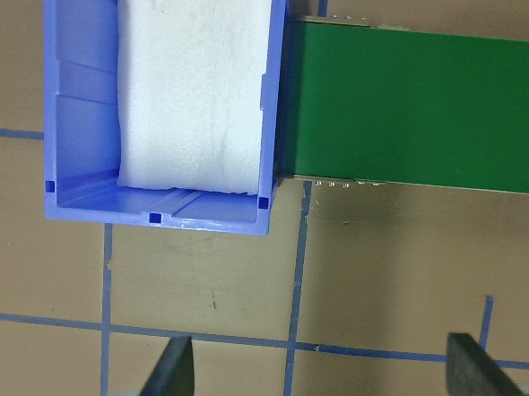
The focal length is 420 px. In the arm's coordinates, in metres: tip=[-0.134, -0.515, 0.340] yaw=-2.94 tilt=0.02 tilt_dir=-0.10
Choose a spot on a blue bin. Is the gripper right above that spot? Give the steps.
Blue bin: at (82, 192)
Where the gripper would land: (301, 212)
Gap right in the picture ≈ -0.216 m
Gap up in the picture ≈ 0.039 m
Picture right, in the arm's axes = (cos(yaw), sin(yaw)) = (cos(-2.94), sin(-2.94)) = (-0.980, -0.200)
Picture up, in the arm's axes = (-sin(yaw), cos(yaw)) = (0.200, -0.980)
Move = gap right × picture right + gap up × picture up = -0.216 × (-0.980, -0.200) + 0.039 × (0.200, -0.980) = (0.219, 0.005) m
Target = tip + move = (-0.134, -0.515) + (0.219, 0.005) = (0.085, -0.510) m
Length of the move = √(0.219² + 0.005²) = 0.219 m
Lined up (within 0.02 m)? 0.219 ≥ 0.02, so no
